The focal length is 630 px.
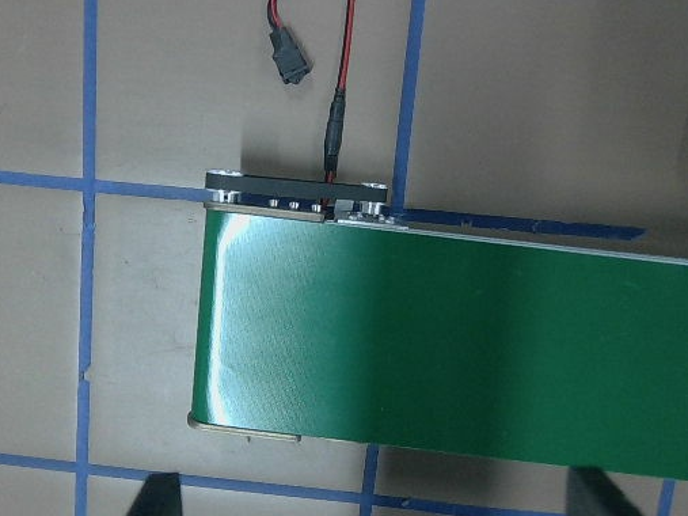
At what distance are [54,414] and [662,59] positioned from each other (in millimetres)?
546

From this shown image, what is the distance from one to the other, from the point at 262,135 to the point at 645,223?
294 millimetres

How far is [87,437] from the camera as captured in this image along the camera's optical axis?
1.700 feet

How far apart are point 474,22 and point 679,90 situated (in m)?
0.156

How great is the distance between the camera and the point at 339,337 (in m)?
0.423

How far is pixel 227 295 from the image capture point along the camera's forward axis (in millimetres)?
420

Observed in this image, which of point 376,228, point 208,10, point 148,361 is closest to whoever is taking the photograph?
point 376,228

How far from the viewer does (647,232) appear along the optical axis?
481 millimetres

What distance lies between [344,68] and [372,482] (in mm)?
330

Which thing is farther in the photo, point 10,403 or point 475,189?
point 10,403

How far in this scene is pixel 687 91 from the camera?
463 millimetres

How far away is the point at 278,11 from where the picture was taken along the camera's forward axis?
457 millimetres

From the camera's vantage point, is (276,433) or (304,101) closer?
(276,433)

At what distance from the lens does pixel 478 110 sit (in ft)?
1.534

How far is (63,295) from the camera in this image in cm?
49.7

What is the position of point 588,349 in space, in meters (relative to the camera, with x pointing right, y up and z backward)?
(0.162, -0.061, -0.424)

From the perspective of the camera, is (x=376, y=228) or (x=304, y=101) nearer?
(x=376, y=228)

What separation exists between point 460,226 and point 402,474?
20.9 cm

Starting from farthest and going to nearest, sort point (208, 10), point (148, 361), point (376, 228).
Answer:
1. point (148, 361)
2. point (208, 10)
3. point (376, 228)

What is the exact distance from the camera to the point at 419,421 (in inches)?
16.97

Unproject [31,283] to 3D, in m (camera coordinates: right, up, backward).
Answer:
(-0.251, -0.020, -0.496)

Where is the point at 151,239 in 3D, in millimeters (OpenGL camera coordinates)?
(-151, 14, -488)

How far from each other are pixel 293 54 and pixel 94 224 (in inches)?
7.98
